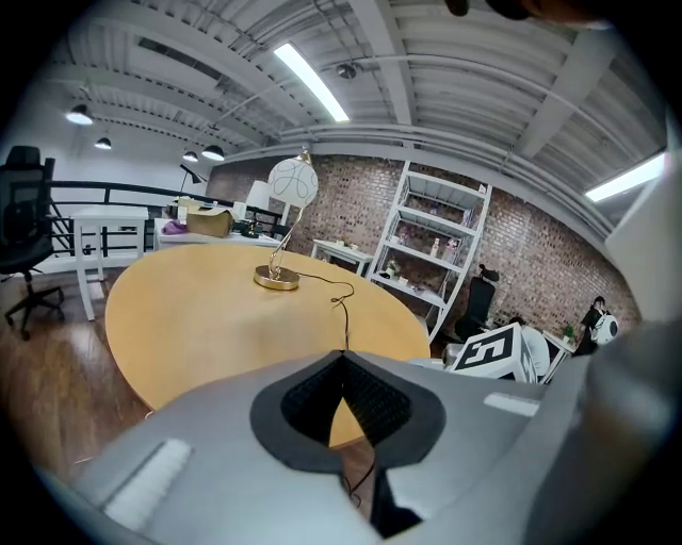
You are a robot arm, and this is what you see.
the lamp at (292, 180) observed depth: 0.33 m
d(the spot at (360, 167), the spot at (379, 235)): 1.26 m
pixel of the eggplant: No eggplant visible
